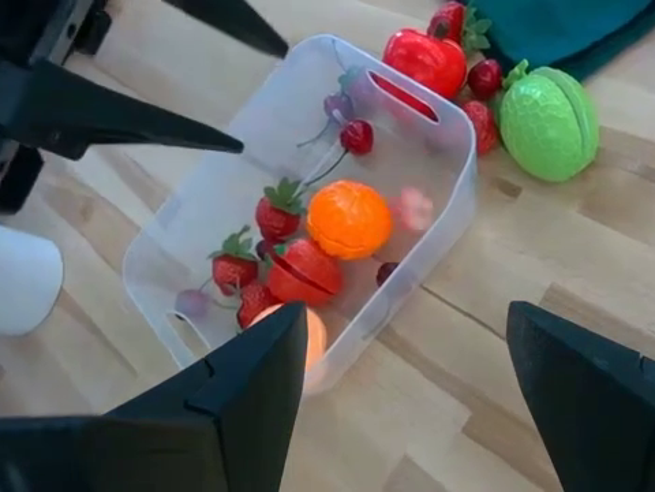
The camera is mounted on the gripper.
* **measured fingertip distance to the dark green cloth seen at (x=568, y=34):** 26 centimeters
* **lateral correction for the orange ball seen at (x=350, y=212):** 3 centimeters to the left
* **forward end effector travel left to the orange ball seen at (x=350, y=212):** 16 centimeters
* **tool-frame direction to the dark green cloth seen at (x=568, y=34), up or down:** up
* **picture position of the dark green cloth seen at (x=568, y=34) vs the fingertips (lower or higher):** higher
